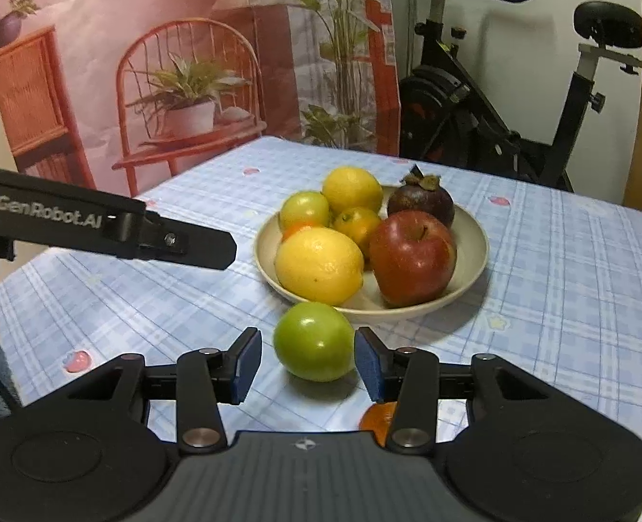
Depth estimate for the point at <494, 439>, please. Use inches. Approx. 2.1in
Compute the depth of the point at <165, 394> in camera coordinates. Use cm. Approx. 8.5cm
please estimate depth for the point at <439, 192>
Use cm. Approx. 29.2cm
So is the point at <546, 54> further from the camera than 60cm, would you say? Yep
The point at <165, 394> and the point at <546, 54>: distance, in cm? Approx. 140.9cm
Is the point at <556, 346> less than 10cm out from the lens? Nope
